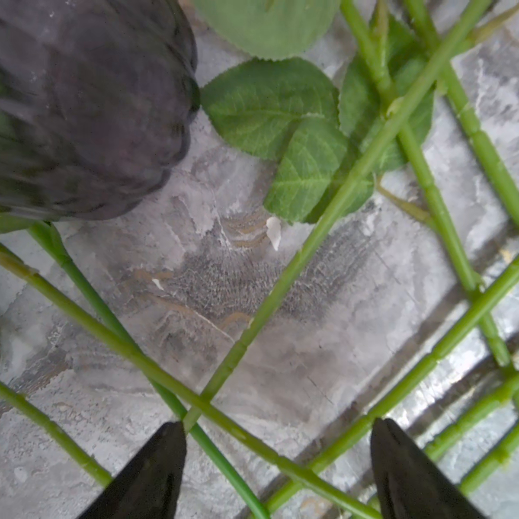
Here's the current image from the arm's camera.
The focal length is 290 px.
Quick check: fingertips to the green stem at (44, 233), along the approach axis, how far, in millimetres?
About 58 mm
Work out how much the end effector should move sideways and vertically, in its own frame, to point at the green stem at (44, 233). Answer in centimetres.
10.2 cm left, then 4.2 cm up
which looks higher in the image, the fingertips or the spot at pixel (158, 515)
The fingertips
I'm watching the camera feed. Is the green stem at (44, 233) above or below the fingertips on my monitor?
Above
